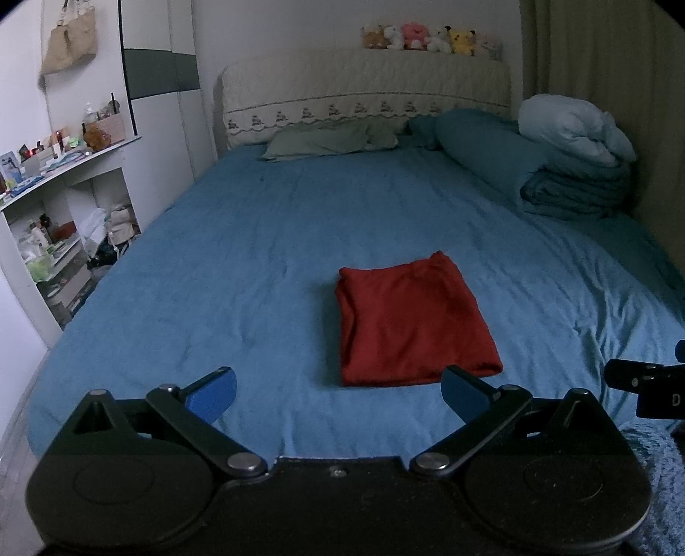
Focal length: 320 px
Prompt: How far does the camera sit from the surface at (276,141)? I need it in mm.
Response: 1428 mm

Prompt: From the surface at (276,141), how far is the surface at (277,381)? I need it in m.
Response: 1.39 m

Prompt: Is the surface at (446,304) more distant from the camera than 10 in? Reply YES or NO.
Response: YES

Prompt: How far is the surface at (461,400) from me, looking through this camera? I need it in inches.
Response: 5 in

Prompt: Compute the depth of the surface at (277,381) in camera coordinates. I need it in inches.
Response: 16 in

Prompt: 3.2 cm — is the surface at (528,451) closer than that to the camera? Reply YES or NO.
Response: NO

